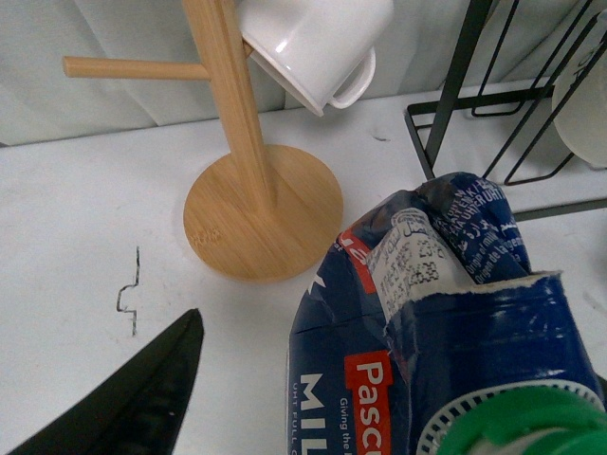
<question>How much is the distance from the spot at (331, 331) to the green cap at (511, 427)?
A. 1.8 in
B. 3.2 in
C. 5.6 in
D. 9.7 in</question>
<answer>B</answer>
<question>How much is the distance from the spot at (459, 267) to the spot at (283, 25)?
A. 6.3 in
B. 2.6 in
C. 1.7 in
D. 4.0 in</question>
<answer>A</answer>
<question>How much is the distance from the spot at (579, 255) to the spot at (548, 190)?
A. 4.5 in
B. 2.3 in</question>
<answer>B</answer>
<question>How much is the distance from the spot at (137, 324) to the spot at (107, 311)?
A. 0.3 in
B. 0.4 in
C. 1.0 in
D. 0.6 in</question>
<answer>C</answer>
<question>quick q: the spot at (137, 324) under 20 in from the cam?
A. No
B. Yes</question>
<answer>B</answer>
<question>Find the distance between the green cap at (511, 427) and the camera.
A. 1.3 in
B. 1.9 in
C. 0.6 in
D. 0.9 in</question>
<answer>B</answer>
